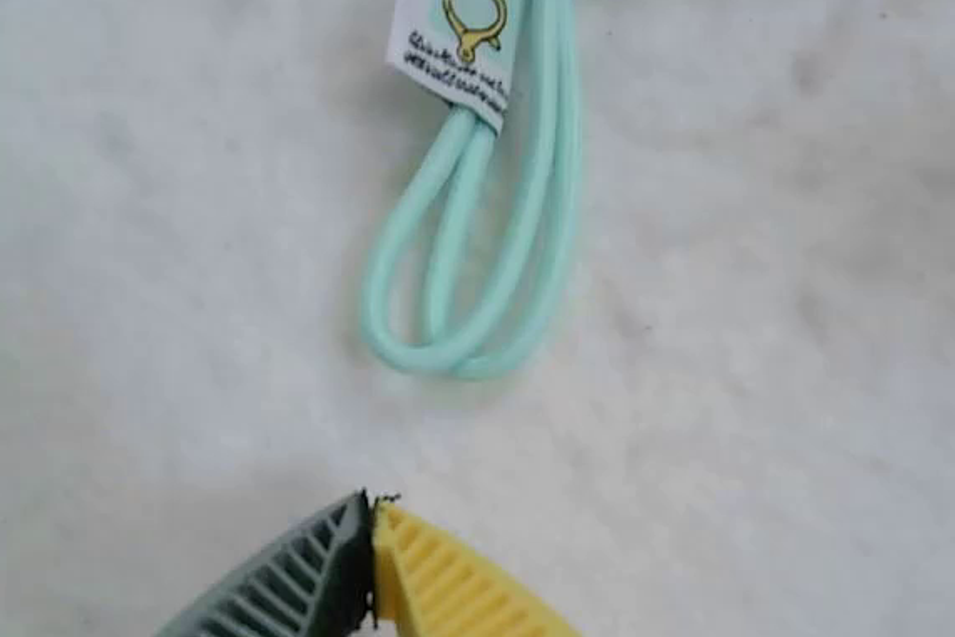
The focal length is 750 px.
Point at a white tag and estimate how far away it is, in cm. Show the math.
Position in the image: (452, 44)
Endpoints: (390, 43), (513, 63)
Size in the image = √((513 - 390)² + (63 - 43)²) = 125 px
Real size ≈ 2.4 cm
Depth = focal length · real size / size in the image = 750 · 2.4 / 125 = 14.4 cm
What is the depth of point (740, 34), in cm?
15.0
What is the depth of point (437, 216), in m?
0.153
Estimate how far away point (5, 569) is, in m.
0.157
